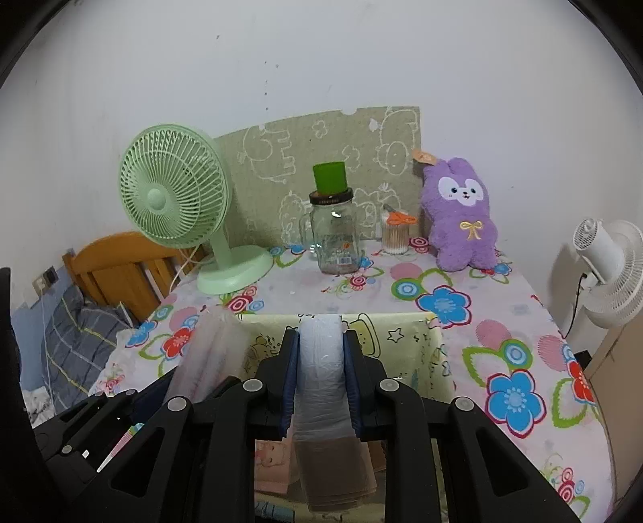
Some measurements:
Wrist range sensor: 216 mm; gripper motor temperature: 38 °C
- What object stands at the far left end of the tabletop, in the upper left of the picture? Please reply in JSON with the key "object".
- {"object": "green electric fan"}
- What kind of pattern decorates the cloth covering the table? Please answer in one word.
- Floral
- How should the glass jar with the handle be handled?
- Grip its body gently but securely and keep it upright, as glass can break.
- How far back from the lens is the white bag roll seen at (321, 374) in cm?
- The photo places the white bag roll seen at (321, 374) at a depth of 10.1 centimetres.
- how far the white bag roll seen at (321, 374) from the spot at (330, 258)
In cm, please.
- The spot at (330, 258) lies at a distance from the white bag roll seen at (321, 374) of about 31.9 centimetres.
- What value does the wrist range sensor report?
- 216 mm
